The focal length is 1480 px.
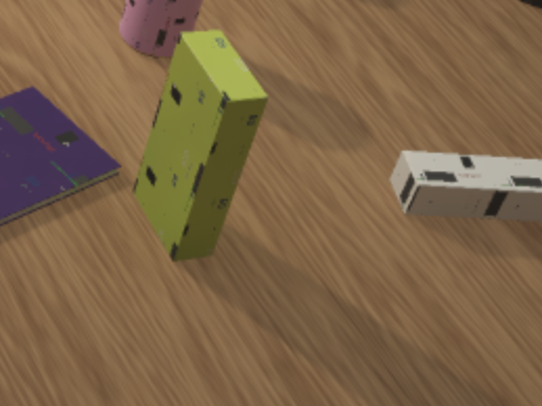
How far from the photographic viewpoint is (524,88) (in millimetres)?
1620

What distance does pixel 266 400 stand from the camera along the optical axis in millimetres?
1178

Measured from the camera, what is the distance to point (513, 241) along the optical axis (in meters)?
1.417

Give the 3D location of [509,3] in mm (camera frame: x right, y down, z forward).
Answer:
(278, -234, 1751)

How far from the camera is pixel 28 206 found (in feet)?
4.096

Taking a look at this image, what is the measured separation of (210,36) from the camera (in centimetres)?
121.0

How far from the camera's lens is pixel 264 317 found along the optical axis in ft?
4.090

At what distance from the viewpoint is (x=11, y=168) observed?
1.278m

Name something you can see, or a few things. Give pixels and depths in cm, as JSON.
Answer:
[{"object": "box", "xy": [494, 187], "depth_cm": 140.6}]

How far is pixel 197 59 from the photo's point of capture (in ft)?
3.880
